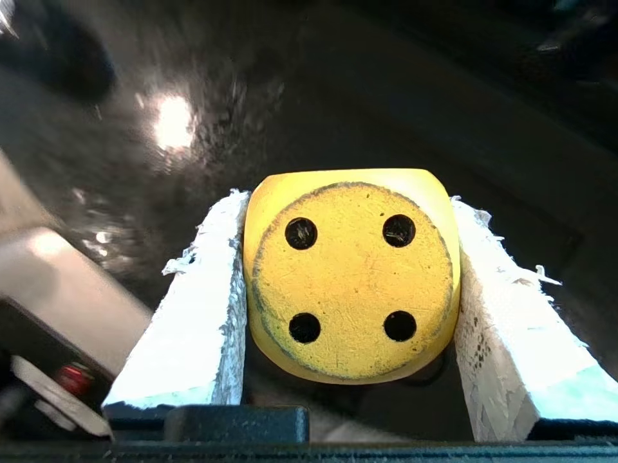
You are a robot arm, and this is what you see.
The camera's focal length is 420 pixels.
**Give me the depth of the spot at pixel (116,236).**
about 10 in

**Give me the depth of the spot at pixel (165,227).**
about 10 in

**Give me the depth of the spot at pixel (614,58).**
about 10 in

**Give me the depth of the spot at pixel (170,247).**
about 10 in

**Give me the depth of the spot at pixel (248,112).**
about 11 in

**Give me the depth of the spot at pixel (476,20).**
about 10 in

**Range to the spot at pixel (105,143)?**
about 11 in

